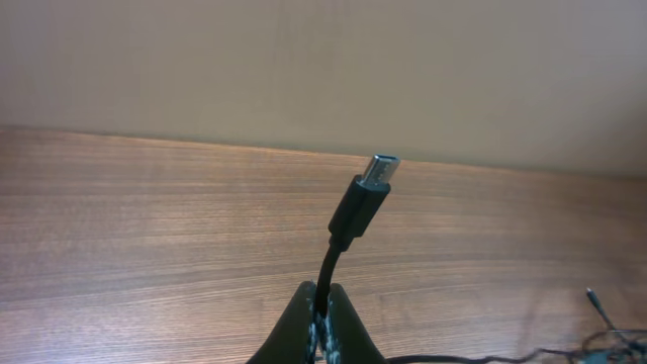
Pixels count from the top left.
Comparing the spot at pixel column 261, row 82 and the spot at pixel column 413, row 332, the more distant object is the spot at pixel column 261, row 82.
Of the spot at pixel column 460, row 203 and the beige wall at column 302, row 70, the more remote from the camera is the spot at pixel column 460, row 203.
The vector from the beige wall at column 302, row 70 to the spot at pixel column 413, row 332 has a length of sixteen inches.
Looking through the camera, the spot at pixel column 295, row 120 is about twenty-three inches away.
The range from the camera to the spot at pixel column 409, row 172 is twenty-six inches.
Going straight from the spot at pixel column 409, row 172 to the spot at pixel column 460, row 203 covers four inches.
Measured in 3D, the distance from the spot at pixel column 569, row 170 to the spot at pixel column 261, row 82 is thirty-one inches.
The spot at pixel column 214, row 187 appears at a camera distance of twenty inches.
